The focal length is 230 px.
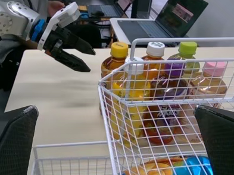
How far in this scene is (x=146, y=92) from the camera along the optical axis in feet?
1.197

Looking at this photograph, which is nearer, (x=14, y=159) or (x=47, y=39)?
(x=14, y=159)

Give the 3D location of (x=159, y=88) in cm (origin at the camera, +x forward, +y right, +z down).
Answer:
(36.2, 6.3, 0.1)

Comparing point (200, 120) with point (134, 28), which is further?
point (134, 28)

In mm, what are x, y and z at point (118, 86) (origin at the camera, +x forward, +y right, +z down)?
(364, 0, -2)

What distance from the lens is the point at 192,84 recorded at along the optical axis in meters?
0.375

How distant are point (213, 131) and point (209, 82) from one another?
0.317 m

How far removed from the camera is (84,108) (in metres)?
0.518

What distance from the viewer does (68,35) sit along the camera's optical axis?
0.458 metres

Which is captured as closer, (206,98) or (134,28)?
(206,98)

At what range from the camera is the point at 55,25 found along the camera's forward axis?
1.440 ft

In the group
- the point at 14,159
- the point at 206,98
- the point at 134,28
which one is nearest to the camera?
the point at 14,159

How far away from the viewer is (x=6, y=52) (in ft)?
3.388

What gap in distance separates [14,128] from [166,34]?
1187 millimetres

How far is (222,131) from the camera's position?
85 mm

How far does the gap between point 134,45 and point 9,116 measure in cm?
17.6

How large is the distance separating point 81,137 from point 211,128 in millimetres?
380

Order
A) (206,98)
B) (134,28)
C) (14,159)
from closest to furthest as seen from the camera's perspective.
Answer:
(14,159) → (206,98) → (134,28)

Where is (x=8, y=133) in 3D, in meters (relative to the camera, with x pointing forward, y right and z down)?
(0.067, -0.033, 0.014)

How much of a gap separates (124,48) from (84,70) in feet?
0.483

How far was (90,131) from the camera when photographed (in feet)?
1.523

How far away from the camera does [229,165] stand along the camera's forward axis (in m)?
0.080
